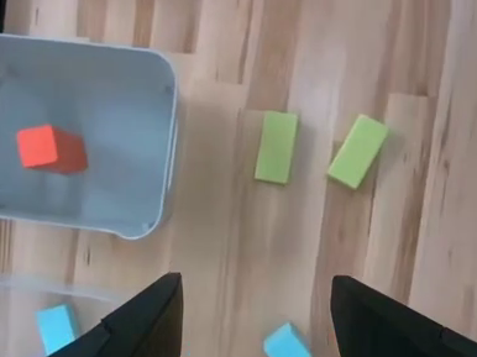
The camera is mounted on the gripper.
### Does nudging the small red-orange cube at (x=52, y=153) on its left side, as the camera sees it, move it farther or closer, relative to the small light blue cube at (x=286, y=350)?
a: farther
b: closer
b

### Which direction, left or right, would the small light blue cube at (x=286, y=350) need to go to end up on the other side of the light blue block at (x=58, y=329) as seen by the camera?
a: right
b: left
b

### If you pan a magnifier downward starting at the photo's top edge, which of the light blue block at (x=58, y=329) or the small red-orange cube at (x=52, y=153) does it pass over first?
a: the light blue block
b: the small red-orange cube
b

